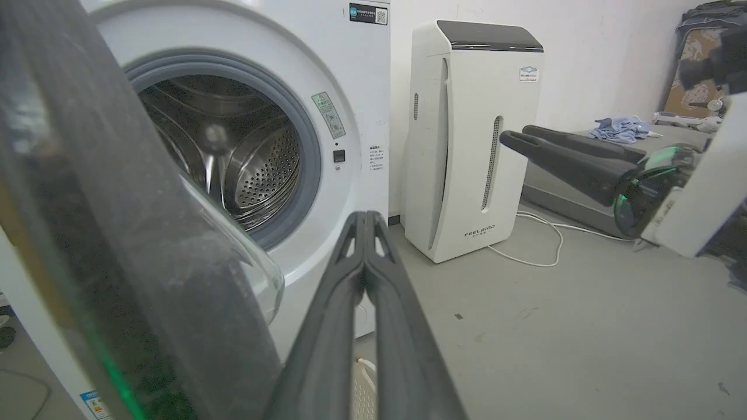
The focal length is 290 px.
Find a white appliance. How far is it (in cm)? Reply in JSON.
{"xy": [475, 77], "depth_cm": 75.3}
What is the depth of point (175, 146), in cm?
69.4
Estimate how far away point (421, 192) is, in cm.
97.4
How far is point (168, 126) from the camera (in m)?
0.689
